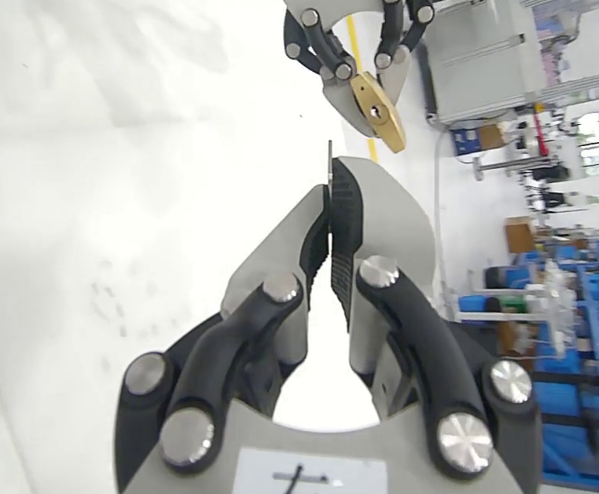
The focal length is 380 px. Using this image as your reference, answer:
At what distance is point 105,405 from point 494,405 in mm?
271

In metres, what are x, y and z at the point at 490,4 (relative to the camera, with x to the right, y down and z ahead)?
(1.377, -1.707, 2.363)

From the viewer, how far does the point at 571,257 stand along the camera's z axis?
4059mm

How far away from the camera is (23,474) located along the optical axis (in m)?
0.233

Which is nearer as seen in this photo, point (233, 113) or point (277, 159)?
point (233, 113)

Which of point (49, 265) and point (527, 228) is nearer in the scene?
point (49, 265)

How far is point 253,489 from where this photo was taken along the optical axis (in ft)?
0.205

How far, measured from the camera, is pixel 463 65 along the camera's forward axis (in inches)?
111.60

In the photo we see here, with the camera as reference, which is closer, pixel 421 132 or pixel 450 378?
pixel 450 378

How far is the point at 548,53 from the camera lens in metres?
2.673

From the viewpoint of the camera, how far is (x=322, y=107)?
19.42 inches

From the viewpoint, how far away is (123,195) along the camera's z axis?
280 mm

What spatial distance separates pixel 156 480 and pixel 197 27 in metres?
0.369

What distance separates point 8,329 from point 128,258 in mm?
83

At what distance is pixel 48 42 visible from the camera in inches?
9.30

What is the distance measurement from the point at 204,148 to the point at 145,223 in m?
0.091

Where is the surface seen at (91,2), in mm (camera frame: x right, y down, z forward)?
(-156, -181, 256)
